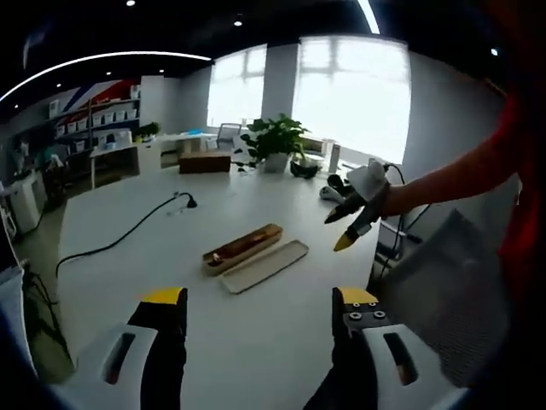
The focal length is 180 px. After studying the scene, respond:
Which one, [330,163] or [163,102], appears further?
[163,102]

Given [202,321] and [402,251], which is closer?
[202,321]

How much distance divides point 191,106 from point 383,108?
4813 mm

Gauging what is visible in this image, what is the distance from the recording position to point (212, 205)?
2.088ft

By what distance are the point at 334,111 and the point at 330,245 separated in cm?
244.0

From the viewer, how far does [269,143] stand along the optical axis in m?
1.021

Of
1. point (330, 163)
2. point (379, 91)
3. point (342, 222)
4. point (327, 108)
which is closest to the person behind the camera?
point (342, 222)

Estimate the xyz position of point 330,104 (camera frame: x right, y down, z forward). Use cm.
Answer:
(94.9, -150.0, 223.7)

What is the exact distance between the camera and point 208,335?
0.754ft

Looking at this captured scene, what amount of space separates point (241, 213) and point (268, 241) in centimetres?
19.0

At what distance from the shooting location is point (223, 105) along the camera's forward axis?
3655 millimetres

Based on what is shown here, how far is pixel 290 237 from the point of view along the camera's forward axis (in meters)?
0.507

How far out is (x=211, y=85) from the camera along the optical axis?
3.726 m

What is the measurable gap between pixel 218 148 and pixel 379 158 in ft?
9.113

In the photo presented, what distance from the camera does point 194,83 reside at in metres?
4.063

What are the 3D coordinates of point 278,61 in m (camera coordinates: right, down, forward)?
(0.215, -2.542, 2.424)

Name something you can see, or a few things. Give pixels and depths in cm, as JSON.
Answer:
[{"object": "potted plant", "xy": [275, 136], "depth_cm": 101.4}, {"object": "case", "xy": [242, 244], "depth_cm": 43.4}]

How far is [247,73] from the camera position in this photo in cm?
299.9
